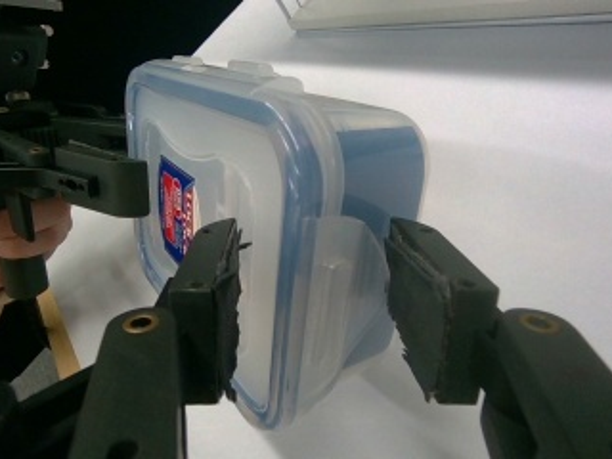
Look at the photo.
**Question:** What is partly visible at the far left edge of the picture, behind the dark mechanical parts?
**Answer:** A person's hand

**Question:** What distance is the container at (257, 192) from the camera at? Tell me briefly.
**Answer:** I'd say 94mm.

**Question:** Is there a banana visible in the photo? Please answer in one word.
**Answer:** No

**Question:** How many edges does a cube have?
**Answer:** Twelve edges

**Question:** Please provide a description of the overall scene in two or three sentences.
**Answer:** A translucent plastic food container with a clip-on lid rests on its side on a white surface, with a blue and red label on its lid. The dark jaws of a gripper are positioned around one edge of it in the foreground. At the left, another dark mechanical device and part of a hand are visible.

